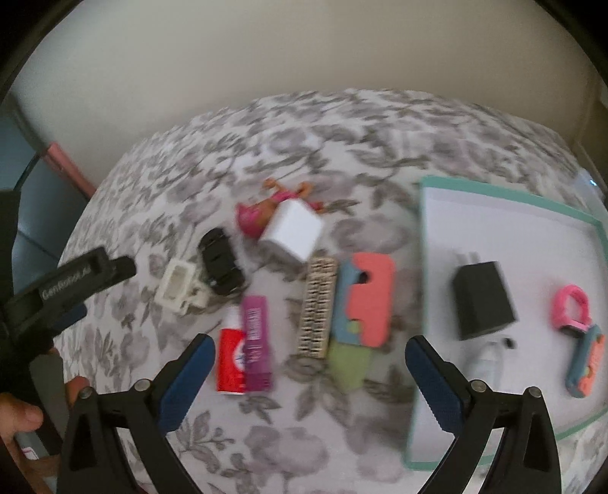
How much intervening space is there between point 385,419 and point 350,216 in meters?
0.174

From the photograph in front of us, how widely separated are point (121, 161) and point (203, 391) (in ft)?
2.548

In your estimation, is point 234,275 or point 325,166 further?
point 325,166

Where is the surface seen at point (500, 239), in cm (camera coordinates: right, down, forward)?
(17.8, -2.6, 16.2)

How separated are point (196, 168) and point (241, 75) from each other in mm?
270

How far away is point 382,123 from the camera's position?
26.7 centimetres

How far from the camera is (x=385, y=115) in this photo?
275 mm

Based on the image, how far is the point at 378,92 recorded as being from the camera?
31.3 centimetres

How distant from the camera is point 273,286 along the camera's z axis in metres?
0.200

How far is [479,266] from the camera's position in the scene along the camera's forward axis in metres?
0.135

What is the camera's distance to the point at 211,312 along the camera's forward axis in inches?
7.96

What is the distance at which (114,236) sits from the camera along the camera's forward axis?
1.038ft

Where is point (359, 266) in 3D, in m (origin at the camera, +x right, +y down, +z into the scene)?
(0.037, -0.001, 0.169)

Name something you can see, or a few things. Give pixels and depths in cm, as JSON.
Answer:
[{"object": "purple tube", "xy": [256, 345], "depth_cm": 16.9}, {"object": "floral bedspread", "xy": [236, 429], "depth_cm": 15.1}, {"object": "white charger cube", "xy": [295, 230], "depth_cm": 17.9}, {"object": "black toy car", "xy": [222, 262], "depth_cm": 19.3}, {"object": "red tube", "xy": [231, 359], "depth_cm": 15.7}, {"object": "white clip", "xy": [179, 286], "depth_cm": 19.3}]

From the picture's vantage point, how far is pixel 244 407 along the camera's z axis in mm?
158

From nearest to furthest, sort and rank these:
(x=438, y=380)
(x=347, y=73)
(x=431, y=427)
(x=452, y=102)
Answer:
(x=438, y=380) < (x=431, y=427) < (x=452, y=102) < (x=347, y=73)

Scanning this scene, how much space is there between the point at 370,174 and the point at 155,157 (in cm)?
47.9

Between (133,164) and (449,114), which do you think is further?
(133,164)
